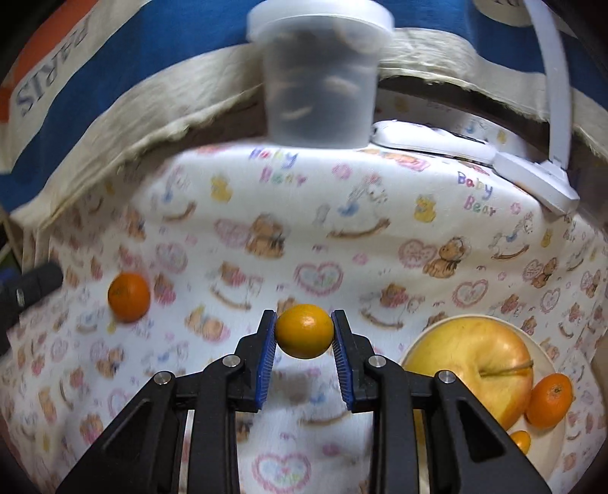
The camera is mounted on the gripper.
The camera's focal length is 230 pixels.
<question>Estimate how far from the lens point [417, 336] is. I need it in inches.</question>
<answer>~6.9in.</answer>
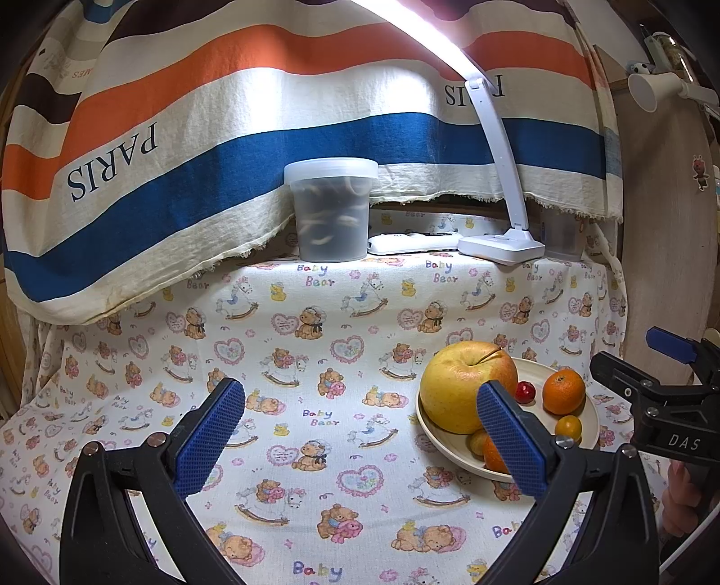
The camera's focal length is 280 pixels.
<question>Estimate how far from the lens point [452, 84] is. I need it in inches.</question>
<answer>~11.7in.</answer>
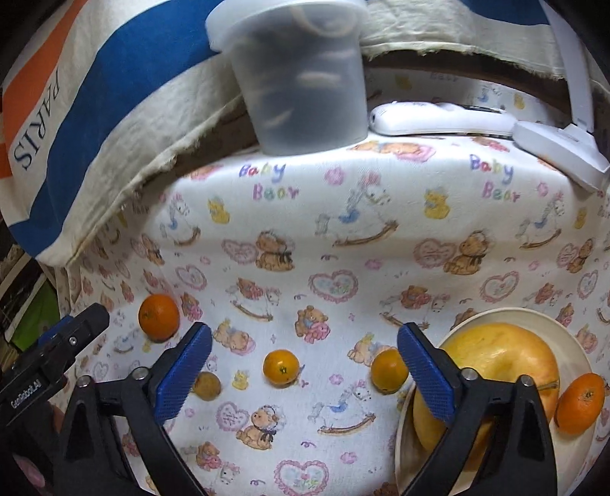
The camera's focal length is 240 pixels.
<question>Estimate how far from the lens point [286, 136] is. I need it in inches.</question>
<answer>~4.8in.</answer>
